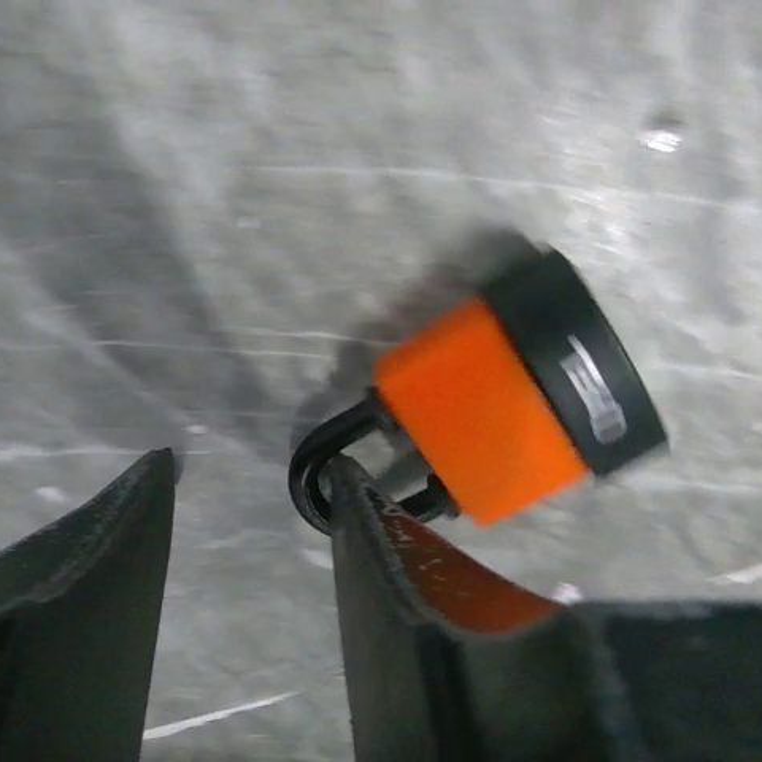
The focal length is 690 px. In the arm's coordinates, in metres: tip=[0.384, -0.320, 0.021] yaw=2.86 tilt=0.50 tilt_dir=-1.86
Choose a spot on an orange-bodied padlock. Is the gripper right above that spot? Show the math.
Orange-bodied padlock: at (508, 389)
Spot straight below the gripper: (253, 455)
Error right in the picture ≈ 0.048 m
Error up in the picture ≈ 0.024 m
Picture right, in the arm's axes = (cos(yaw), sin(yaw)) = (cos(2.86), sin(2.86)) = (-0.961, 0.278)
Picture up, in the arm's axes = (-sin(yaw), cos(yaw)) = (-0.278, -0.961)
Move = error right · picture right + error up · picture up = 0.048 · (-0.961, 0.278) + 0.024 · (-0.278, -0.961) = (-0.053, -0.010) m
Goal = tip + move = (0.384, -0.320) + (-0.053, -0.010) = (0.331, -0.330) m
Length of the move = √((-0.053)² + (-0.010)²) = 0.054 m
Lined up (within 0.02 m)? 0.054 ≥ 0.02, so no
